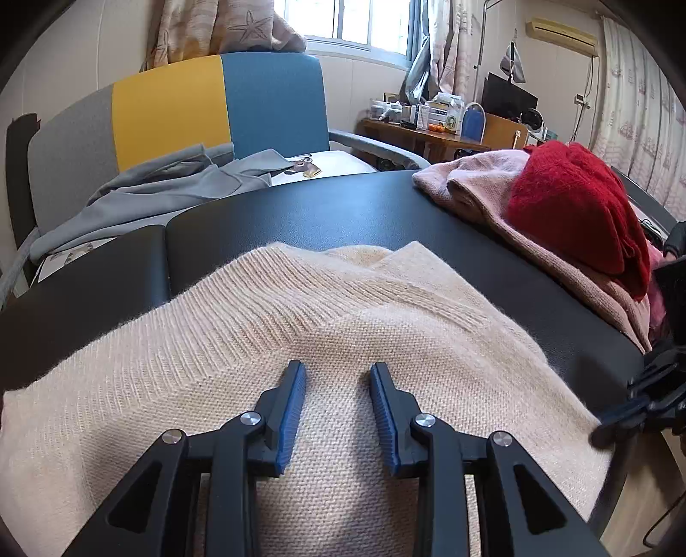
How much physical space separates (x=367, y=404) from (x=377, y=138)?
1.419m

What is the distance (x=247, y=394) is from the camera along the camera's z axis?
103 mm

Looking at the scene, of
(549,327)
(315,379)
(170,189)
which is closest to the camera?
(315,379)

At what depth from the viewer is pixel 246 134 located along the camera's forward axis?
701mm

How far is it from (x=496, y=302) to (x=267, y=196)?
31.8cm

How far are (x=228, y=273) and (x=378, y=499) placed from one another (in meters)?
0.150

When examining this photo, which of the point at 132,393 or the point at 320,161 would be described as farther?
the point at 320,161

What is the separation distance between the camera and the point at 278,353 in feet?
0.392

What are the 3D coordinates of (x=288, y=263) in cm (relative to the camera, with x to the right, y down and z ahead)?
(-3.2, -2.3, 16.7)

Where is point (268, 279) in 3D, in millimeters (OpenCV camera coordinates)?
(-42, -12, 157)

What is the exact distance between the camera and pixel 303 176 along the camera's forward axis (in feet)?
2.092

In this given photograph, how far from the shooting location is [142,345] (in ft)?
0.385

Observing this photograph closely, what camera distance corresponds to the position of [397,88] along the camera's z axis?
3.804 ft

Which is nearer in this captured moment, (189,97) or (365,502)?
(365,502)

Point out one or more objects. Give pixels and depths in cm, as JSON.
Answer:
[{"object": "cream knitted sweater", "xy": [326, 343], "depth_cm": 12.6}]

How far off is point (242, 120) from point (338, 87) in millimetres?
665

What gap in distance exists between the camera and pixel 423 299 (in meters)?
0.157

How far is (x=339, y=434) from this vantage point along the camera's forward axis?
9.7 cm
